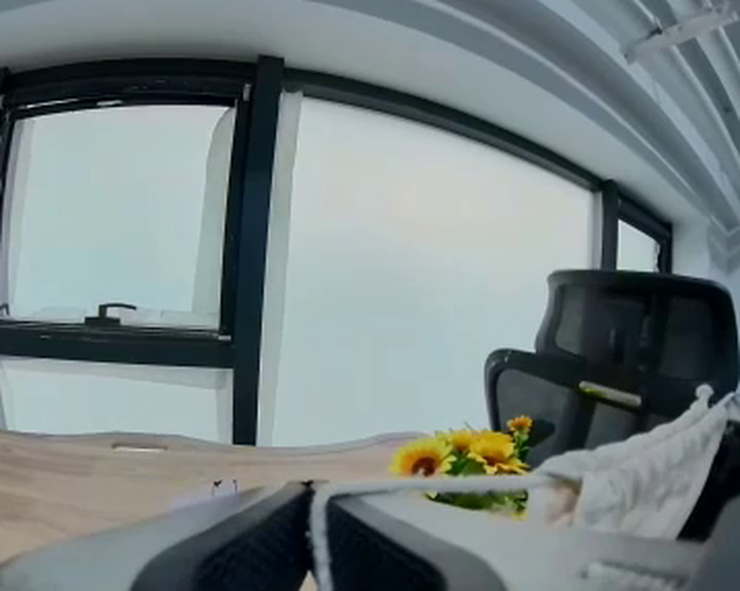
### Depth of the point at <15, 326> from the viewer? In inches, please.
21.8 in

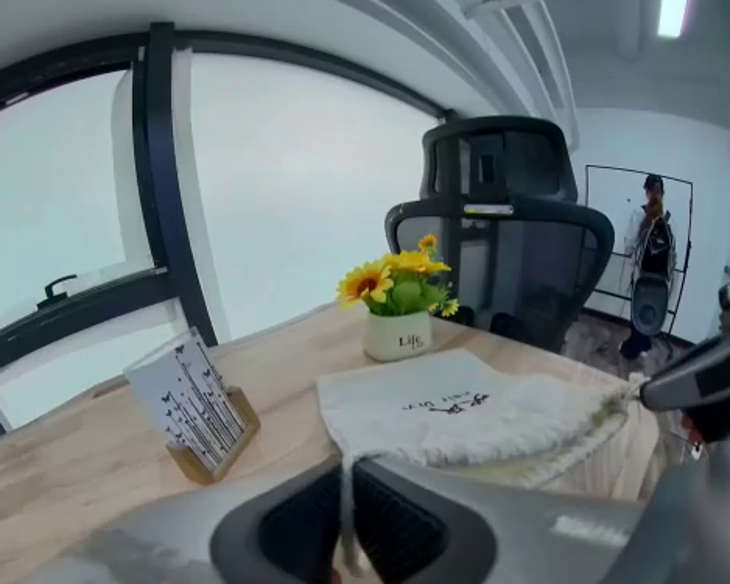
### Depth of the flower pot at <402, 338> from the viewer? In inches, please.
14.8 in

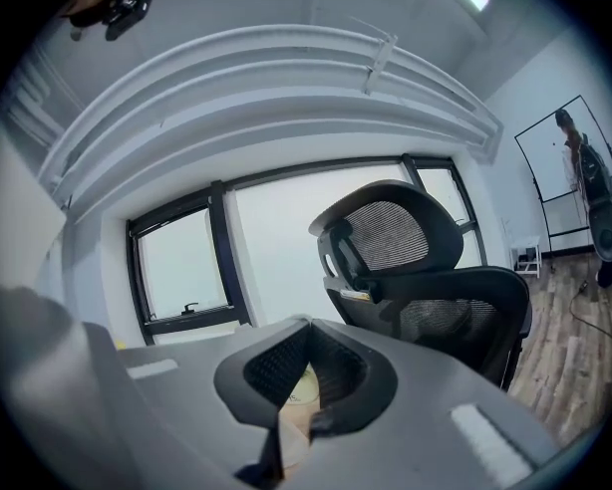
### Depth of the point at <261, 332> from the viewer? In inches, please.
3.3 in

